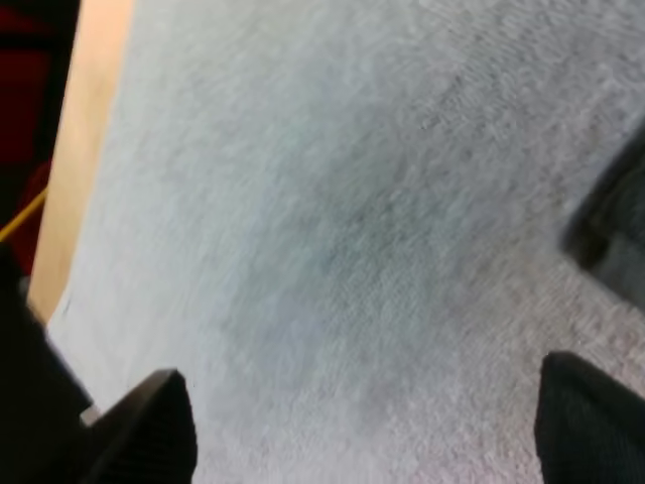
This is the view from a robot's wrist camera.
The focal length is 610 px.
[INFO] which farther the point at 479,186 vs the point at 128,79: The point at 128,79.
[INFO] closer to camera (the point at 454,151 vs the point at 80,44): The point at 454,151.
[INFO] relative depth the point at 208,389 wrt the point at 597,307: 17.2 cm.
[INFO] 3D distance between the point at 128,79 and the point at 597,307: 29.9 cm.
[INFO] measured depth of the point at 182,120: 35.0 cm.
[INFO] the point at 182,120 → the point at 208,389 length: 16.6 cm.
